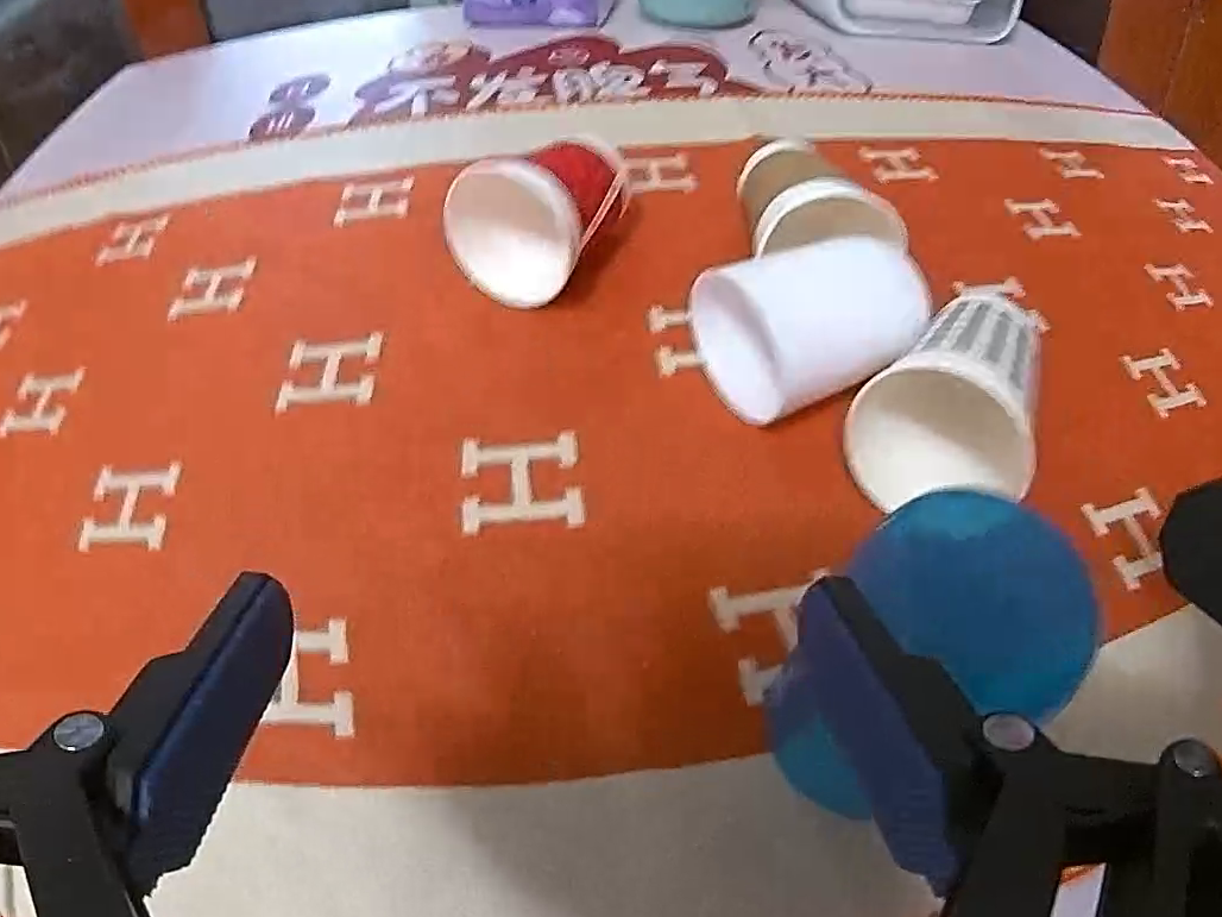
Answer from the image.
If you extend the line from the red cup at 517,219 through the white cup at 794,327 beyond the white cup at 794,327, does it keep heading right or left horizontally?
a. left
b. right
b. right

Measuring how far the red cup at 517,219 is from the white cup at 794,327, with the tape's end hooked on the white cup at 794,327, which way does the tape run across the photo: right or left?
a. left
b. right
a. left

